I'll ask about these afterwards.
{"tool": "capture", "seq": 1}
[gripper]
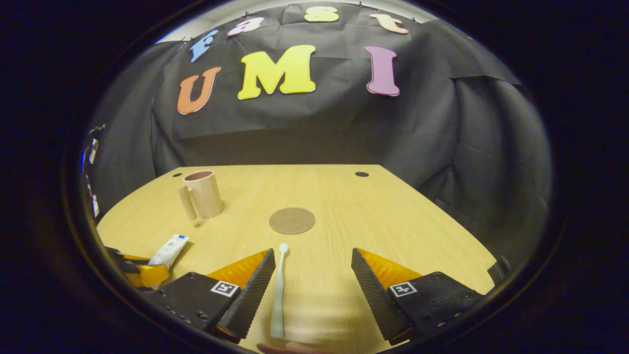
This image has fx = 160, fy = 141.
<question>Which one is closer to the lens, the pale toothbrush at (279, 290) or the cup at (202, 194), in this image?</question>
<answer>The pale toothbrush sits closer.</answer>
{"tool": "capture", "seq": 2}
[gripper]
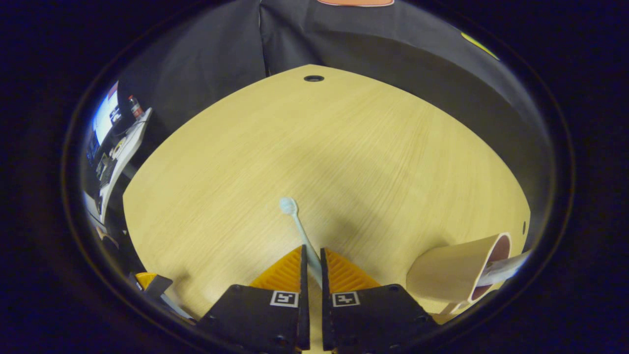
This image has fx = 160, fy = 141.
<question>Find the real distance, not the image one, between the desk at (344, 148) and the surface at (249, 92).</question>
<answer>Close to 38.6 centimeters.</answer>
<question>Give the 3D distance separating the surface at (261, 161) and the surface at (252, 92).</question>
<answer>About 32.6 centimeters.</answer>
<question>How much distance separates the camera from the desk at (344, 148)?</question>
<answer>25.3 centimeters.</answer>
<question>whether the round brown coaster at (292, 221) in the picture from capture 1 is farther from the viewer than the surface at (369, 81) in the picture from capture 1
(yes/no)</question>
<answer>No</answer>
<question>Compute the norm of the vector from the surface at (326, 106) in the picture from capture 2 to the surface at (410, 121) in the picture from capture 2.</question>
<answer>Estimated: 18.8 centimeters.</answer>
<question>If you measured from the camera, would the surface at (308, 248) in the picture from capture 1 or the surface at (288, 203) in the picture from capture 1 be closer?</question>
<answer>Should be the surface at (308, 248) in the picture from capture 1.</answer>
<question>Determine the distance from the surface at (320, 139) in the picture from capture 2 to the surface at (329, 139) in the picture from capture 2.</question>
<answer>Estimated: 1.7 centimeters.</answer>
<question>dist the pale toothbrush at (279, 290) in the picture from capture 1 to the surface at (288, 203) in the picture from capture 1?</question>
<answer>Approximately 23.7 centimeters.</answer>
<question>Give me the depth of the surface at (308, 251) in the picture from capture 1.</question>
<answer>Roughly 21.5 centimeters.</answer>
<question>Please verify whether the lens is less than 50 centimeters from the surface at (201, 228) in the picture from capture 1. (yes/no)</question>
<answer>Yes</answer>
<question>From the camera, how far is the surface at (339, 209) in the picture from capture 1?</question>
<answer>Somewhere near 33.5 centimeters.</answer>
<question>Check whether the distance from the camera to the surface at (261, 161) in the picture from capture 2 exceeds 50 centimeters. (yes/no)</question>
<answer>No</answer>
